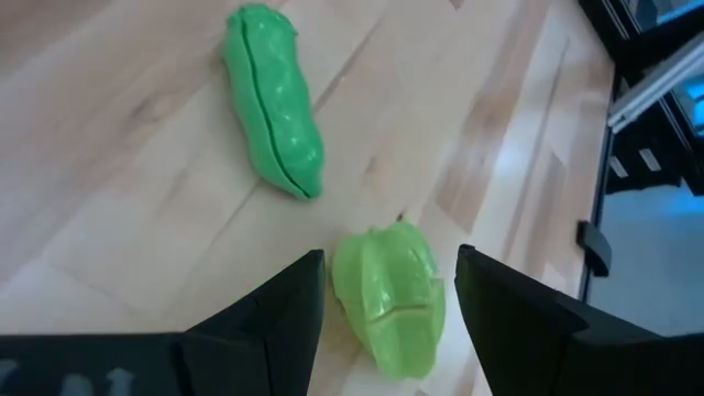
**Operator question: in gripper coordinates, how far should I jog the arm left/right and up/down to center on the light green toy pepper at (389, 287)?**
The gripper should go 0.2 in to the right and 1.2 in down.

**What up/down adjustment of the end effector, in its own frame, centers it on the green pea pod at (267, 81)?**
The TCP, moving up or down in gripper coordinates to center on the green pea pod at (267, 81), needs to go 2.0 in up.

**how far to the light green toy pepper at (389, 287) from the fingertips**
About 1.7 in straight-line.

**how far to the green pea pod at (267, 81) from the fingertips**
About 3.6 in straight-line.

